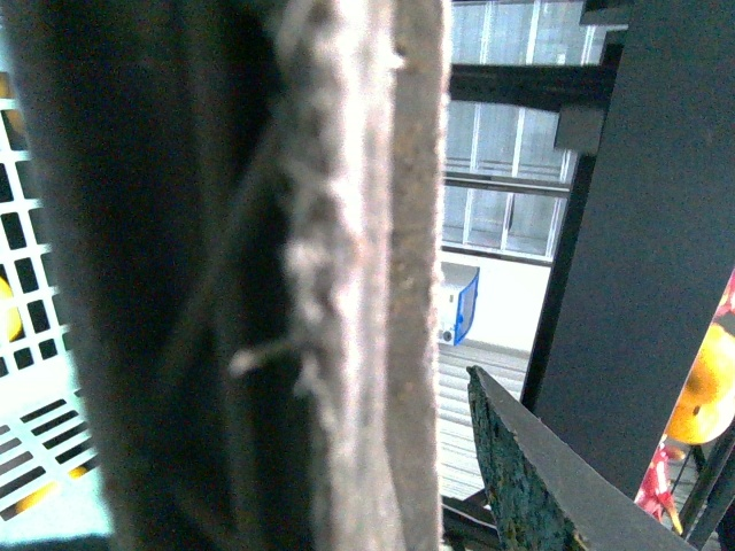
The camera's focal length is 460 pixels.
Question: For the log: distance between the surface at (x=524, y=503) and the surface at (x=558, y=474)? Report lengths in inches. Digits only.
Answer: 0.4

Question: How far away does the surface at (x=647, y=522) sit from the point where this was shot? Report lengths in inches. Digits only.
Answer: 2.4

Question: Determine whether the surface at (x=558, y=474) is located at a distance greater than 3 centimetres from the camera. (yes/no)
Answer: Yes

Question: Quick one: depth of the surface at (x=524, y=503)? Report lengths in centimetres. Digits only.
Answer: 7.3

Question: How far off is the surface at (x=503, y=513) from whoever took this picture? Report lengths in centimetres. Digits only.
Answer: 8.2

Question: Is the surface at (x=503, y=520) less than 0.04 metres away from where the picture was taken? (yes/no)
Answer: No

